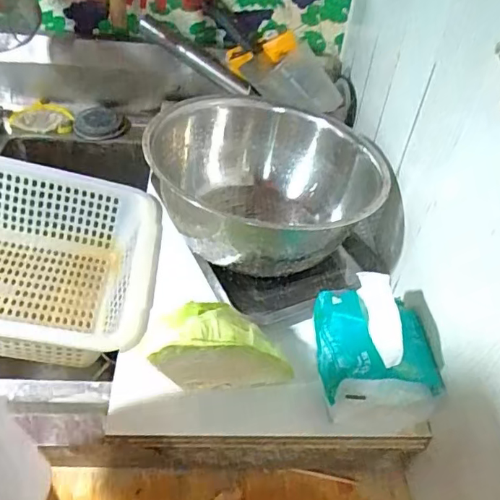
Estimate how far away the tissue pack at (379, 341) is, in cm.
49.6
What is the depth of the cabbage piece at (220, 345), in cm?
48.9
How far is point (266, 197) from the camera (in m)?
0.57
